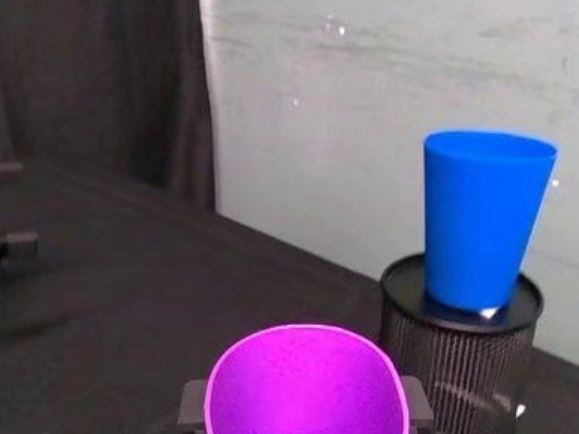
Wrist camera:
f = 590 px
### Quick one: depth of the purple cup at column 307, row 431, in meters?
Approximately 0.174 m.

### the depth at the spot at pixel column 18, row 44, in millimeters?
Approximately 813 mm.

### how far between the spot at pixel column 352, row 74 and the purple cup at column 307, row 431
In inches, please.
Approximately 28.4 in.

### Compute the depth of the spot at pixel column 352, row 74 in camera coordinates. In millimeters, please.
Approximately 839 mm.

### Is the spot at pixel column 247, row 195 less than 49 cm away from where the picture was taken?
No.

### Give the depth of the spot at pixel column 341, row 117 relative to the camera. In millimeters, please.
Approximately 873 mm.

